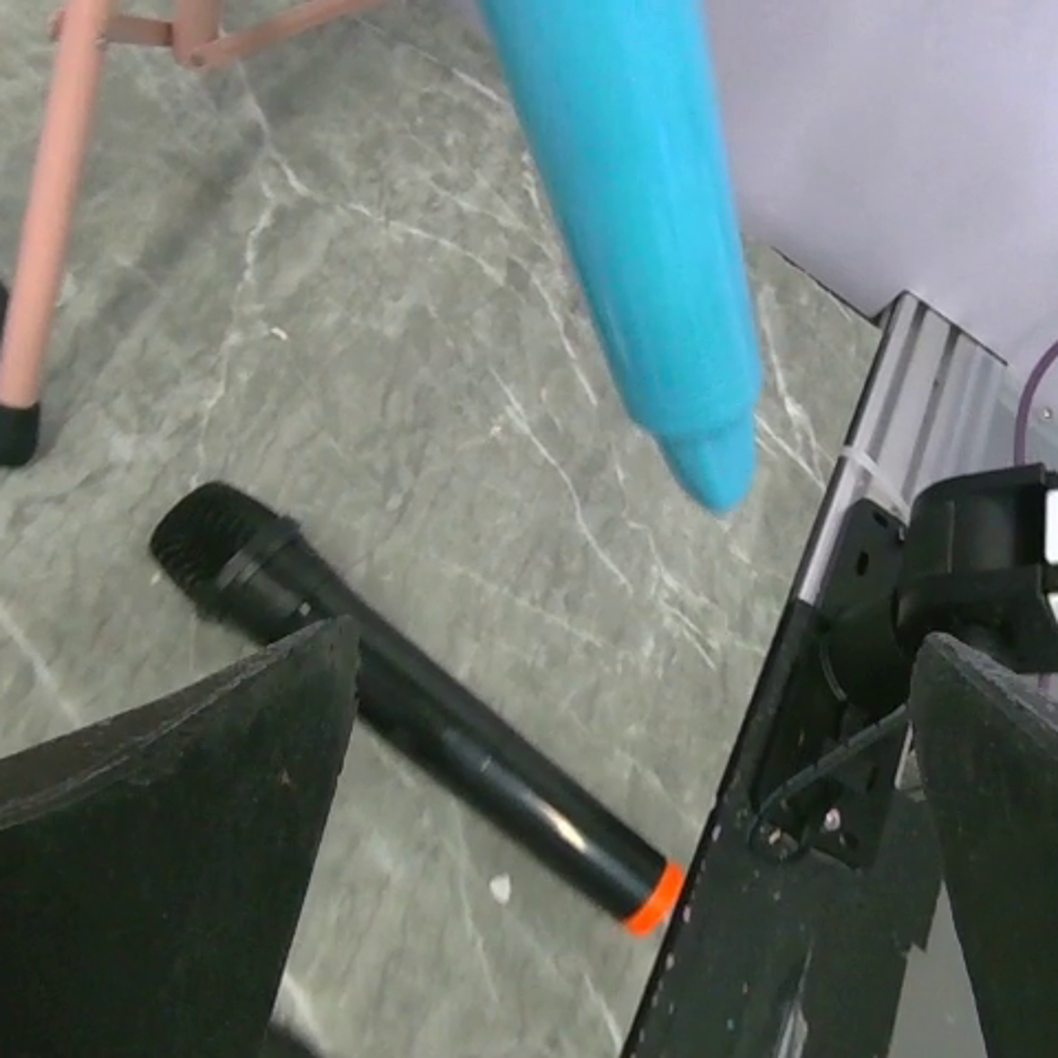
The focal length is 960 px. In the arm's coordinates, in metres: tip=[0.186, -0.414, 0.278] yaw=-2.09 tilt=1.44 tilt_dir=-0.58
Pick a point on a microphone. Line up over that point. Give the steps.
Microphone: at (234, 552)
Spot straight below the gripper: (338, 902)
Error right in the image: about -0.065 m
Error up in the image: about 0.107 m
Image right, in the arm's axes = (cos(yaw), sin(yaw)) = (cos(-2.09), sin(-2.09)) = (-0.496, -0.868)
Image up, in the arm's axes = (-sin(yaw), cos(yaw)) = (0.868, -0.496)
Move = error right * image right + error up * image up = -0.065 * (-0.496, -0.868) + 0.107 * (0.868, -0.496) = (0.125, 0.003) m
Goal = tip + move = (0.186, -0.414) + (0.125, 0.003) = (0.311, -0.411) m
Length of the move = sqrt(0.125^2 + 0.003^2) = 0.125 m
Lined up before the move (within 0.02 m)? 0.125 >= 0.02, so no
